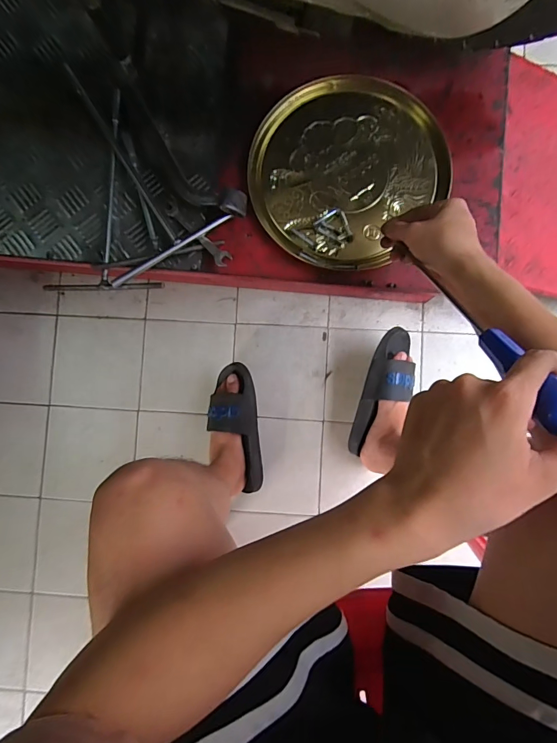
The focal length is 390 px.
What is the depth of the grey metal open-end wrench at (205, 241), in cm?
52.7
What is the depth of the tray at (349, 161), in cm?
53.1
